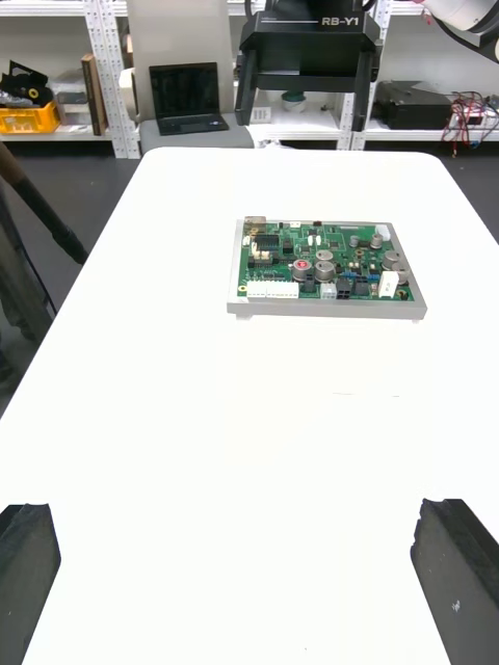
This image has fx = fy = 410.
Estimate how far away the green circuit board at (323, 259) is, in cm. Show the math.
True size ≈ 15.5 cm
Endpoints: (240, 257), (382, 262)
Size in the image = √((382 − 240)² + (262 − 257)²) = 142 px
Distance = focal length × true size ÷ size in the image = 410 × 15.5 ÷ 142 = 44.8 cm
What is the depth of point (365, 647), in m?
0.33
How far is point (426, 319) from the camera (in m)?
0.61
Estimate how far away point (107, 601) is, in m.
0.35
